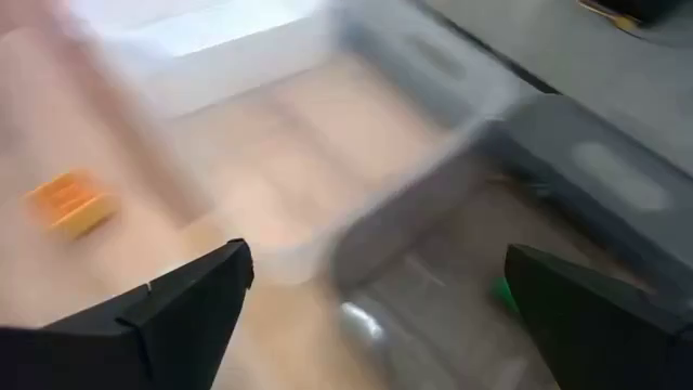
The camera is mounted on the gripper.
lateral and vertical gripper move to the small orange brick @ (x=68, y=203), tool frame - 18.5 cm left / 2.5 cm down.
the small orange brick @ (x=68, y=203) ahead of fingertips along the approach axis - 10.8 cm.
